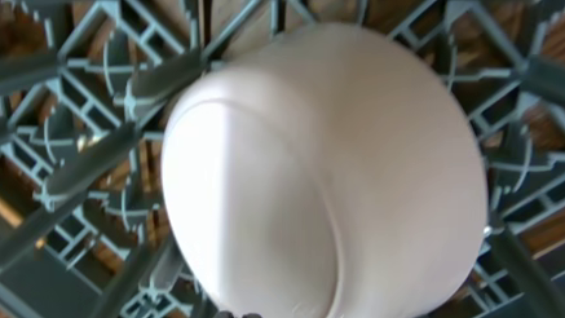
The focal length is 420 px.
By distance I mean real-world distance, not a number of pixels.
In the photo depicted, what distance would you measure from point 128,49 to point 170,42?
2.3 centimetres

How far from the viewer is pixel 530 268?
6.96 inches

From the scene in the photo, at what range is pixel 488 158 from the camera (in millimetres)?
207

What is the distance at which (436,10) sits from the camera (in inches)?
7.45

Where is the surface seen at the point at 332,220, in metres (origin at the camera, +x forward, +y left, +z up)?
(0.105, -0.012, -0.015)

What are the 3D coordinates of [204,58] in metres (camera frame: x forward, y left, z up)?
(0.196, 0.037, 0.047)

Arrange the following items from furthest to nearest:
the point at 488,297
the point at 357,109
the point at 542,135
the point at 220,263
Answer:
the point at 488,297, the point at 542,135, the point at 220,263, the point at 357,109

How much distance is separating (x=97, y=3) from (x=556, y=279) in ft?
0.878

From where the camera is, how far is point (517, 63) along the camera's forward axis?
0.192 metres

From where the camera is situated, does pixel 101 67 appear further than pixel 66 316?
No

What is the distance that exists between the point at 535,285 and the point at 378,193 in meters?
0.104

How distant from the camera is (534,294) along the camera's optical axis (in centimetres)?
16.6

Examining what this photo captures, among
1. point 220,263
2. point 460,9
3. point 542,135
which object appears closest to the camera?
point 220,263

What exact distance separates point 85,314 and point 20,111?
125mm

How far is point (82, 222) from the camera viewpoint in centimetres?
24.1

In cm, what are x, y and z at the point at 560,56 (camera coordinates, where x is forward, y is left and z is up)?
(20.0, -12.1, 4.5)

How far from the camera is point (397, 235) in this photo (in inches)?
4.30

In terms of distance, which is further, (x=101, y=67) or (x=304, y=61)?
(x=101, y=67)

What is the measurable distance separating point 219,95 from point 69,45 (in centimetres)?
12.5

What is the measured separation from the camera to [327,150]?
10.4 centimetres

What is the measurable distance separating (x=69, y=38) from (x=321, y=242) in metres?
0.172

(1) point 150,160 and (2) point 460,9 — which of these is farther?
(1) point 150,160

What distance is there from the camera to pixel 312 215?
0.108 metres
